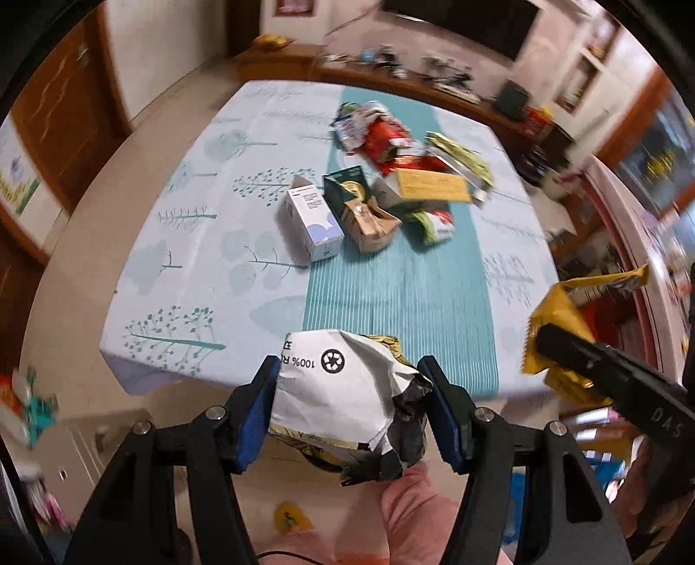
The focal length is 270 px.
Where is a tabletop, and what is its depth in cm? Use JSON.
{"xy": [183, 244], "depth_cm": 27.5}
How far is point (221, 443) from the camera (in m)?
0.06
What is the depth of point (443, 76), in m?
1.36
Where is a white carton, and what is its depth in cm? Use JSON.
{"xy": [313, 226], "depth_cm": 27.0}
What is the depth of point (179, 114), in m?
1.42
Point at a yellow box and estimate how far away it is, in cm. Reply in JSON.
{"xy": [432, 187], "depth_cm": 30.5}
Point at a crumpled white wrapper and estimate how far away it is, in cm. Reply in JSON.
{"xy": [343, 391], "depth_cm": 8.6}
